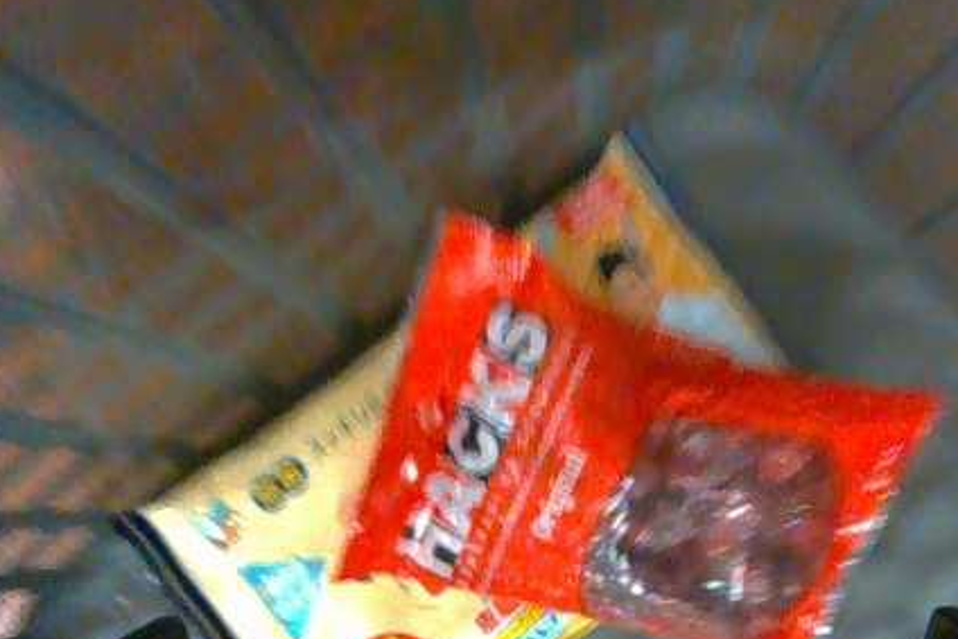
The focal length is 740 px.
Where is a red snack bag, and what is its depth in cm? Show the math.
Location: (640, 484)
Opposite edges: (395, 394), (862, 542)
Apparent size = √((862 - 395)² + (542 - 394)²) = 490 px
Real size ≈ 15.9 cm
Depth = focal length · real size / apparent size = 740 · 15.9 / 490 = 24.0 cm
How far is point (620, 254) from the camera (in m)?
0.256
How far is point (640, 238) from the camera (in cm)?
25.9
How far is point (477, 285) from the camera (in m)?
0.224
